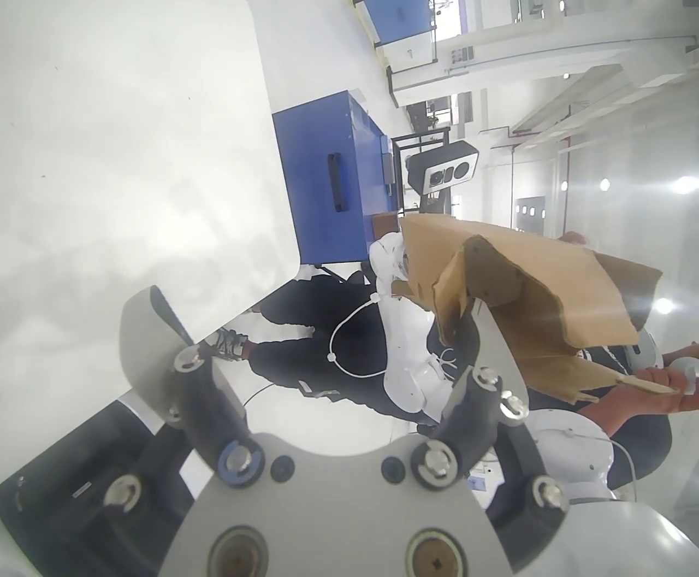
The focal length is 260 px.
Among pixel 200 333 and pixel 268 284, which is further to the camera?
pixel 268 284

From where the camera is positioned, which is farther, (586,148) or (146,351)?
(586,148)

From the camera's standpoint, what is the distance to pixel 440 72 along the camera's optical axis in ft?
15.40

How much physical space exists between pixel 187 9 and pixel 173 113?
0.18 meters

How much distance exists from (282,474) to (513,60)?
248.28 inches

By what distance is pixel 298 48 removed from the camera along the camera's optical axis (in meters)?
2.05

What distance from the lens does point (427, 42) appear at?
4.23m

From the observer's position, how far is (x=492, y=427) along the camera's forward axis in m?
0.07

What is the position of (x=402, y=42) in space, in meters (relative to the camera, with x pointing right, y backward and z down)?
(1.066, -4.208, -4.167)

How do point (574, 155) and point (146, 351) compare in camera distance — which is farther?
point (574, 155)

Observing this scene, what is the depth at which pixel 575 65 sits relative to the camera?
381.4 cm

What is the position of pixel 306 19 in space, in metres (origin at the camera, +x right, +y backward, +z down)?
(-0.297, -2.163, -2.376)

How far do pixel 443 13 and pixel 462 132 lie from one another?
2444mm

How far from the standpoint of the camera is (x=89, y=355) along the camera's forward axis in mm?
249

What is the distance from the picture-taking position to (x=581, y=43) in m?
3.64

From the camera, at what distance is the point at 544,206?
19.887ft

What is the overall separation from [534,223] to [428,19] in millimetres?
4906

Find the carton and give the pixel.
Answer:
[523,296]
